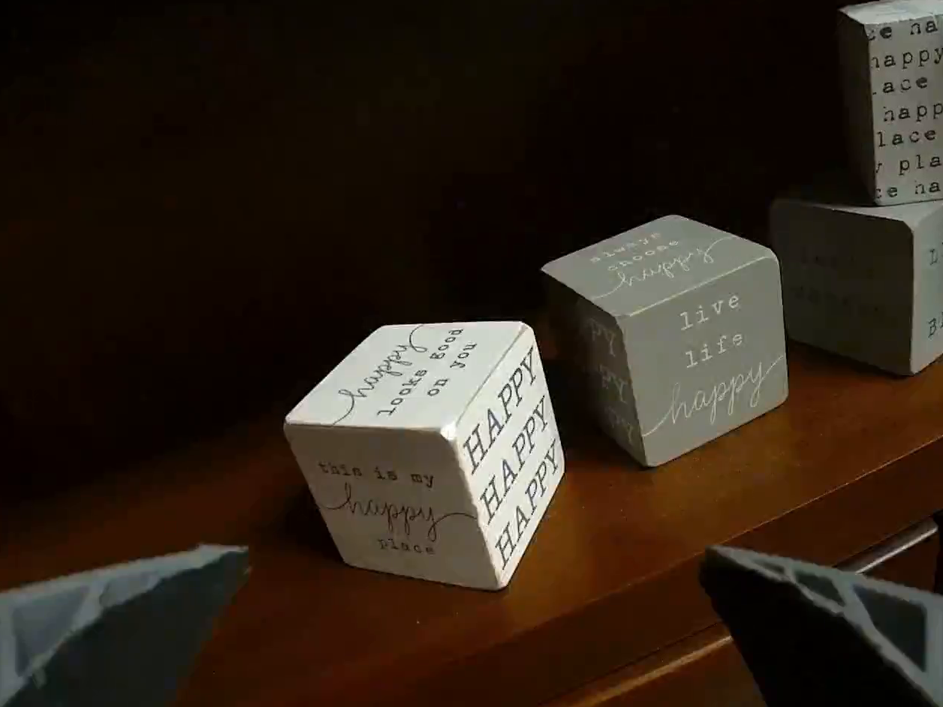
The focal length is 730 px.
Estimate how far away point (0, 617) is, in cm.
7.8
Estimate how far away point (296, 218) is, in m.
0.470
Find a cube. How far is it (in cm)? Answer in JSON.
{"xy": [426, 444], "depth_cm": 24.9}
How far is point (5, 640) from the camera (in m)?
0.076
